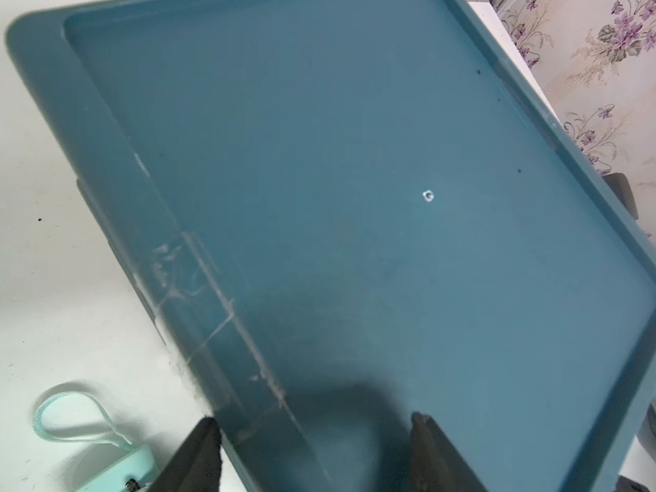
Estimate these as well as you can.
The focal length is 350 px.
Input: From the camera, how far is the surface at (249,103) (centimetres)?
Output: About 11.9 cm.
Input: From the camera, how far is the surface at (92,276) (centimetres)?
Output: About 27.9 cm.
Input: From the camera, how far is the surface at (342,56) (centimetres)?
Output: About 14.3 cm.
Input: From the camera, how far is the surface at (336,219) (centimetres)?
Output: About 11.8 cm.
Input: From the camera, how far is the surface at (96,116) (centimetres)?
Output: About 9.3 cm.
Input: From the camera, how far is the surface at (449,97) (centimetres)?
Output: About 16.1 cm.
